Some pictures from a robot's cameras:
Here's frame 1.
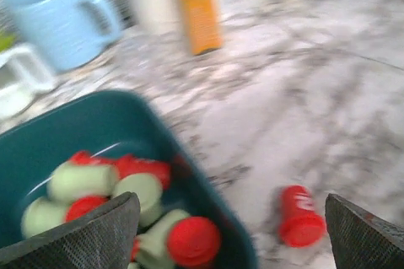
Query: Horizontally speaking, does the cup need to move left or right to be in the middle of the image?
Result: Right.
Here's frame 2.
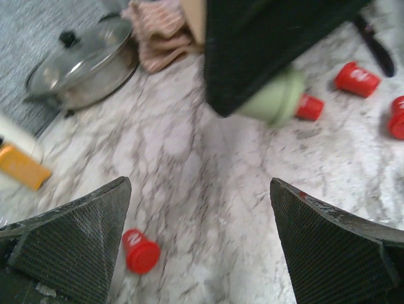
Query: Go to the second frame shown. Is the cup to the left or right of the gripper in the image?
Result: Right.
